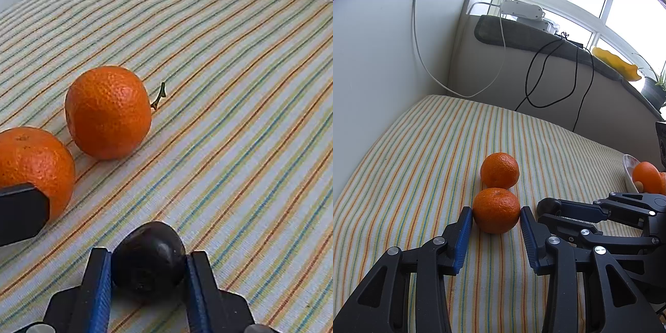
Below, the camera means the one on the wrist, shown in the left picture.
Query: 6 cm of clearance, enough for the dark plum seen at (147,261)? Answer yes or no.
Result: Yes.
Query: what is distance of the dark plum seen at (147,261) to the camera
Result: The camera is 4.3 in from the dark plum seen at (147,261).
